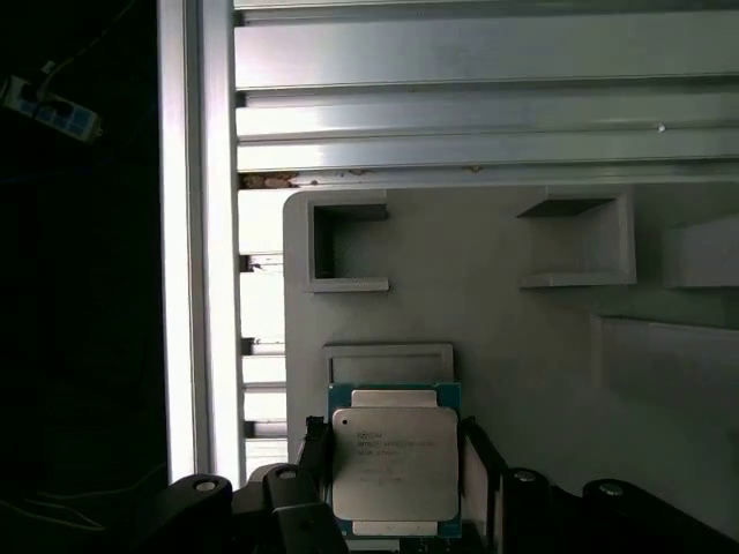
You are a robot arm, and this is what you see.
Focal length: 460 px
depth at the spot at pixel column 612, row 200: 175 millimetres.
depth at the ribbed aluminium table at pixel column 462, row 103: 219 millimetres.
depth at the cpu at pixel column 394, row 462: 149 millimetres.
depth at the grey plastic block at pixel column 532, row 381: 209 millimetres.
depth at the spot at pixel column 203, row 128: 221 millimetres.
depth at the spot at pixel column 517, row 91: 218 millimetres.
